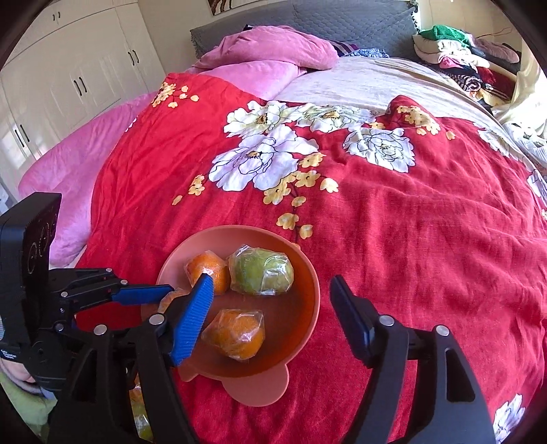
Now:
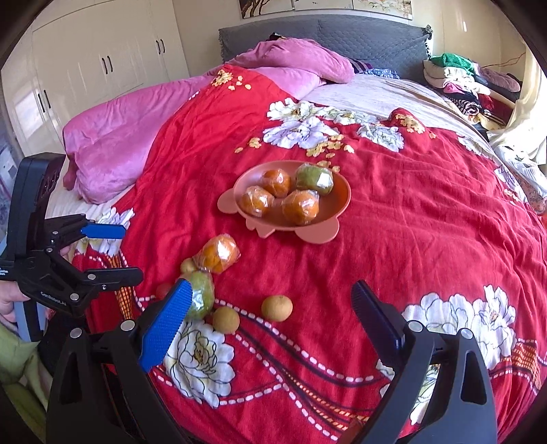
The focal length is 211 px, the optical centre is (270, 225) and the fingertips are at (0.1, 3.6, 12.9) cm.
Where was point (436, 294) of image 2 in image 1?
out of view
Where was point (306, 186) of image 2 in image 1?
[244, 293]
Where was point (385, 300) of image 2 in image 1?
out of view
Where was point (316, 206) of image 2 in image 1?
[255, 338]
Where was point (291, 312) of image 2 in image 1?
out of view
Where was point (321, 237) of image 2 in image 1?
[261, 398]
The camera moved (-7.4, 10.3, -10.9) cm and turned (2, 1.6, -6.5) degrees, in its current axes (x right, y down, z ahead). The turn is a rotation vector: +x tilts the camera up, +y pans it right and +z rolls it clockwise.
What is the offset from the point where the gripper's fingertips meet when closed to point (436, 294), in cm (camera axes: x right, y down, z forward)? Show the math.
In image 1: out of view, so can't triangulate
Estimated depth ≈ 14.2 cm
Right of the camera ≈ 15.4 cm
Down from the camera ≈ 6.4 cm
From the fingertips = (right, down, depth) - fingertips = (15.4, 6.4, 14.2) - (0.1, 3.6, 12.9) = (15.3, 2.8, 1.3) cm
Between the fingers? no
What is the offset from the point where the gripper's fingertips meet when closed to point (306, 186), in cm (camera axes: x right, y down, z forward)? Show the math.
In image 1: (244, 293)
Lens distortion: small
Without the rotation = (244, 293) rotated by (-2, -1.6, 6.5) degrees = (230, 298)
Disparity in y = 298 - 186 = 112 px
Pixels from centre = 298 - 225 = 73 px
Depth = (focal length × move down - pixels from centre × move ahead) / disparity = (211 × 10.3 - 73 × (-10.9)) / 112 = (2173.3 - (-795.7)) / 112 = 2969 / 112 = 26.5 cm
Right of the camera ≈ 4.7 cm
Down from the camera ≈ -5.0 cm
From the fingertips = (right, down, depth) - fingertips = (4.7, -5.0, 26.5) - (0.1, 3.6, 12.9) = (4.6, -8.6, 13.6) cm
Between the fingers? no
